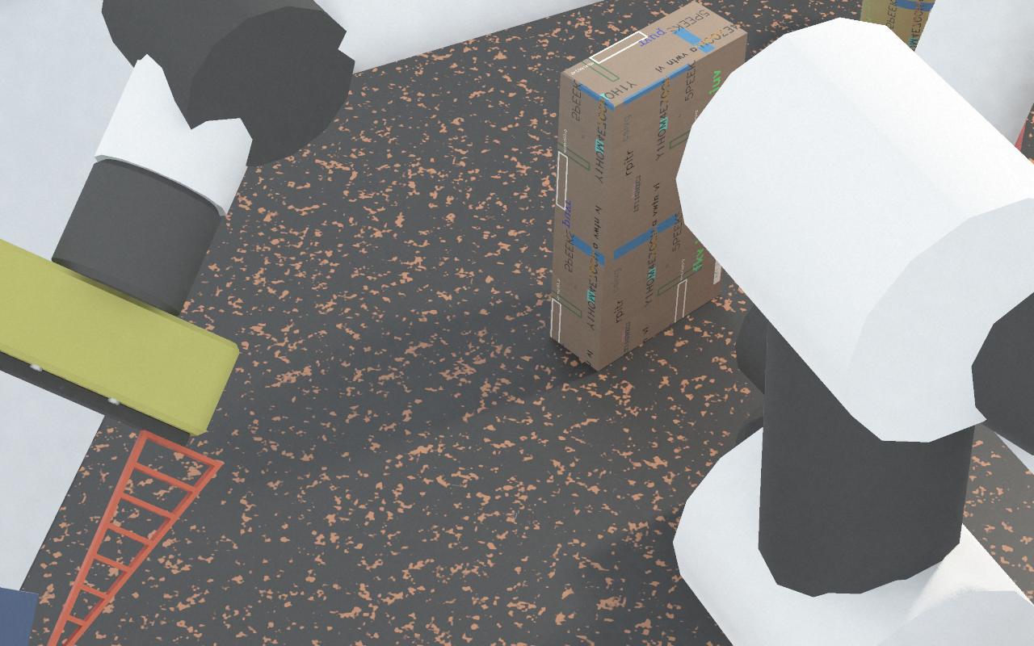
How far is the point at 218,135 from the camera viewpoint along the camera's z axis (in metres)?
1.005

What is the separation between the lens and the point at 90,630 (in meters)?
1.196

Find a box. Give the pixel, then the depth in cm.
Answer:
[631, 184], 126.8 cm

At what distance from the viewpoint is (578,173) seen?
4.163ft

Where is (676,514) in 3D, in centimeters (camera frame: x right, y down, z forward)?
(8.2, 9.9, 126.3)

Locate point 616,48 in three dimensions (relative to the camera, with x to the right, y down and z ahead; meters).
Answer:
(0.051, -0.141, 1.257)

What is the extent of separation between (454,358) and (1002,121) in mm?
367

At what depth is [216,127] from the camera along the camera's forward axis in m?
1.004

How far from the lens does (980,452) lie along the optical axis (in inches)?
51.24

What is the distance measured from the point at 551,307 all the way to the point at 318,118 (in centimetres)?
33.9

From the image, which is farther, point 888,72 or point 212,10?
point 212,10

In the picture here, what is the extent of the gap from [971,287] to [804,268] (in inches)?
2.26

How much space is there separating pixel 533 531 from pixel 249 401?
0.178 metres

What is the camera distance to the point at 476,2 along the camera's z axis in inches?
39.99

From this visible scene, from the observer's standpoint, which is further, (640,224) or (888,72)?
(640,224)

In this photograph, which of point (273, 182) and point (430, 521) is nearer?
point (430, 521)

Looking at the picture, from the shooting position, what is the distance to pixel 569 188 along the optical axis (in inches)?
50.47

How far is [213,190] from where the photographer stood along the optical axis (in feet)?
3.304
